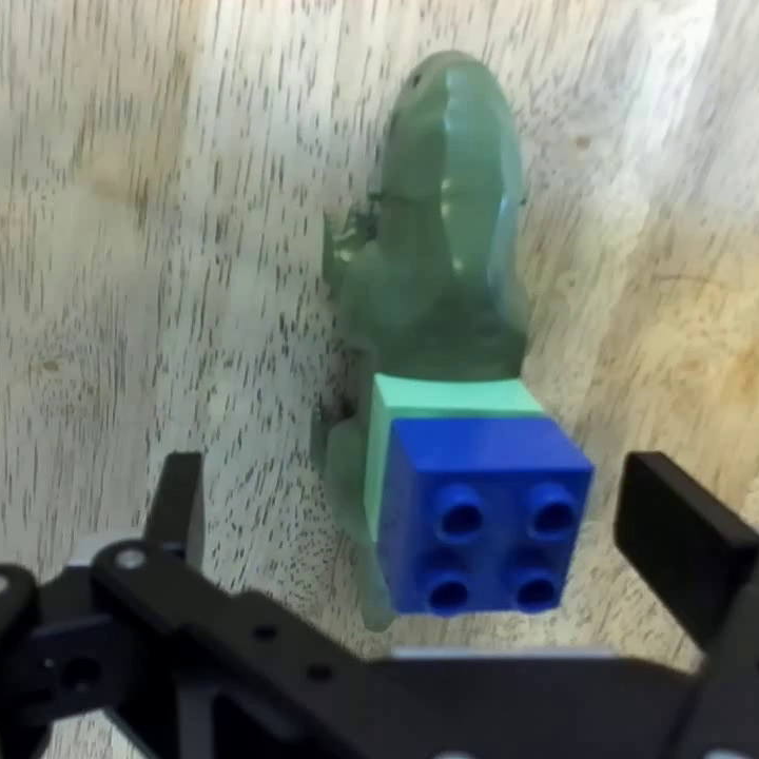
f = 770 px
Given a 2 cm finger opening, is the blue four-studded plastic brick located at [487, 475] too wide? Yes
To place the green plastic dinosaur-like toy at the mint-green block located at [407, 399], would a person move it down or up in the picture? Down
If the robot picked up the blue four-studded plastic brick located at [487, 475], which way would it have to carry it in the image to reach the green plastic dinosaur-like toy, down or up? Up
